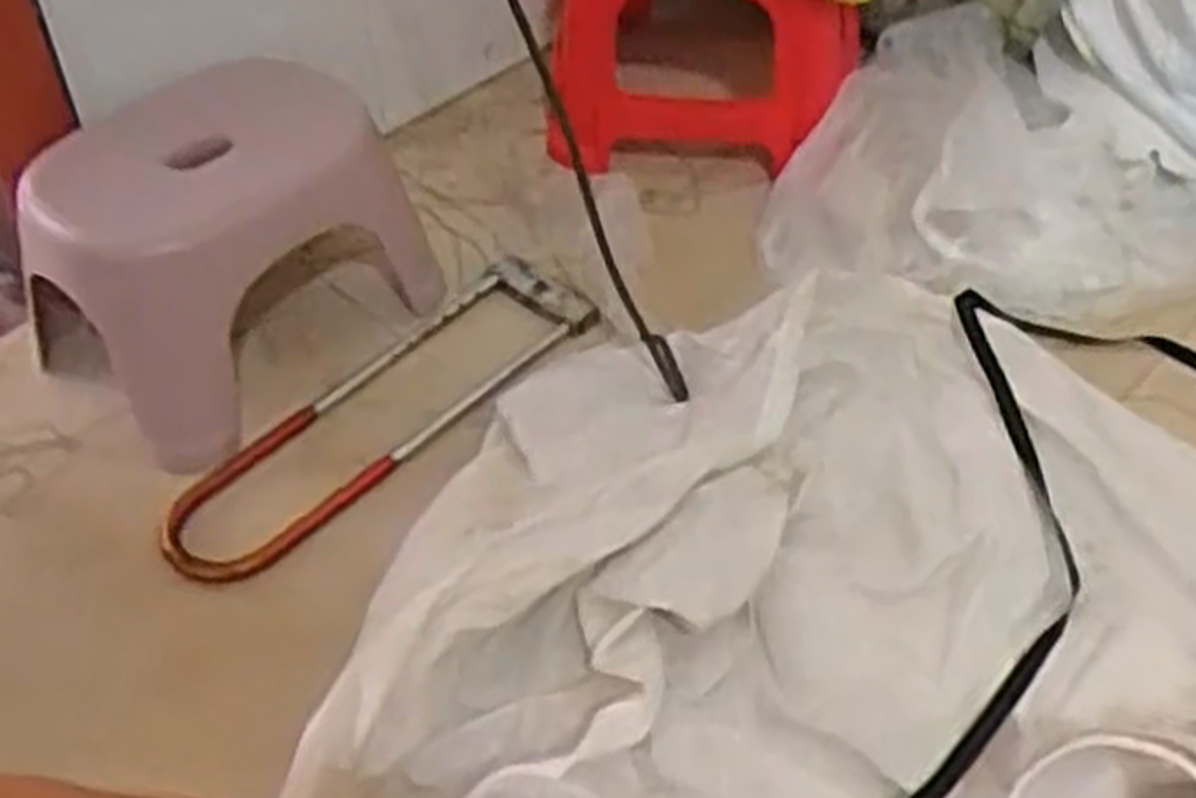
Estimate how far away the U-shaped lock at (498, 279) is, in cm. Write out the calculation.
Edge pixels: (173, 570), (565, 287)
True size ≈ 39.3 cm
Size in the image = sqrt((565 - 173)^2 + (570 - 287)^2) = 483 px
Focal length ≈ 1340 px
Distance from the camera = focal length * true size / size in the image = 1340 * 39.3 / 483 = 109.0 cm
